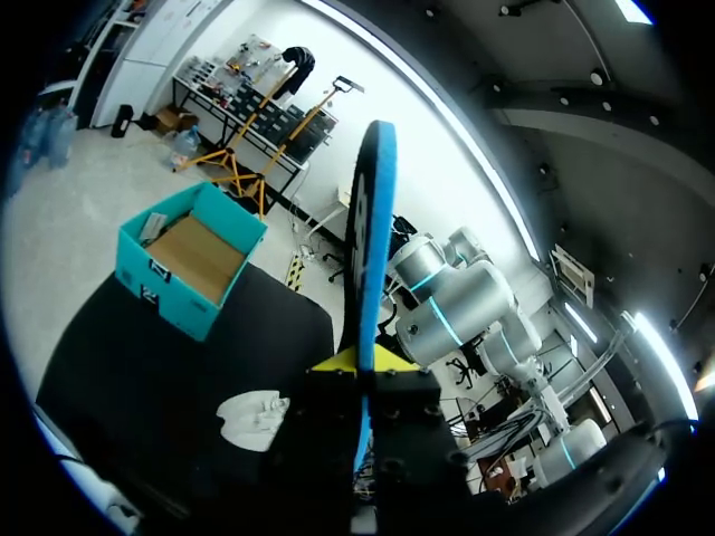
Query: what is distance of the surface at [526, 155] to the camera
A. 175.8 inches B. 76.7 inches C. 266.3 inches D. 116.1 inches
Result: D
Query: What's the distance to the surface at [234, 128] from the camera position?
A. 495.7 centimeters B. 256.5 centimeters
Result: B
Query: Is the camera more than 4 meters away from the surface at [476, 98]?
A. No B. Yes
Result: A
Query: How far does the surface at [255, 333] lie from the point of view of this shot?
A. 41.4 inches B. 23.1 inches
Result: B
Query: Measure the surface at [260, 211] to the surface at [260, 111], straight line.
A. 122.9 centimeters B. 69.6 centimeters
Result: A
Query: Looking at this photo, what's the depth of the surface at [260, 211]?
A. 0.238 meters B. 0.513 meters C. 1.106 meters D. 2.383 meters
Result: D
